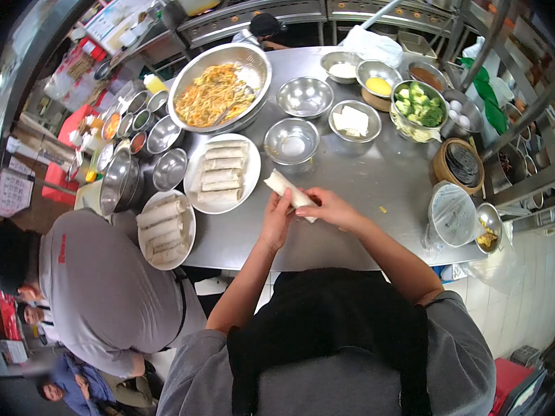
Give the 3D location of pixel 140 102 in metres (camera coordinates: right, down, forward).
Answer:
(-0.691, -0.544, 0.820)

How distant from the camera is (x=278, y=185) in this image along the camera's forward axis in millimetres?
474

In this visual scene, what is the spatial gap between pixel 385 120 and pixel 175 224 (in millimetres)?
738

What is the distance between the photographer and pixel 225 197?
0.587 m

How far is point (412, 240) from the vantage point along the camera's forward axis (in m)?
0.495

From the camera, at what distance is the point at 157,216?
55.4cm

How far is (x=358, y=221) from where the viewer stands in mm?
396

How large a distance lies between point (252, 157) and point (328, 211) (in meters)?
0.294

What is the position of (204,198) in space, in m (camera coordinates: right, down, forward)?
(-0.213, -0.030, 0.597)

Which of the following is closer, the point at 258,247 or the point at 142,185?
the point at 258,247

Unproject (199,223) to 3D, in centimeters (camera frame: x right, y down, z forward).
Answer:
(-23.6, 4.5, 62.0)

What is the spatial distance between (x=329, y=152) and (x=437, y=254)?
45.4 centimetres

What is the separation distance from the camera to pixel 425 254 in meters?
0.483

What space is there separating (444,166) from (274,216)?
19.66 inches

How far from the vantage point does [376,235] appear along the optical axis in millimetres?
379

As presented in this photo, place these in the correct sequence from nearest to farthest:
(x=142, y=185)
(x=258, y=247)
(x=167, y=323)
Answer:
(x=258, y=247), (x=167, y=323), (x=142, y=185)

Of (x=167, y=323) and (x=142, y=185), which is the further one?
(x=142, y=185)

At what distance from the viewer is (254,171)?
0.593 meters

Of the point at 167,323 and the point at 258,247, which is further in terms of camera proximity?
the point at 167,323

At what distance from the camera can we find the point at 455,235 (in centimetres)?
42.0

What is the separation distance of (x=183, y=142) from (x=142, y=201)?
0.279m

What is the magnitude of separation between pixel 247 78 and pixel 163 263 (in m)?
0.658

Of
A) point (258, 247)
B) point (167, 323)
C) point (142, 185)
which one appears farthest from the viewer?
point (142, 185)
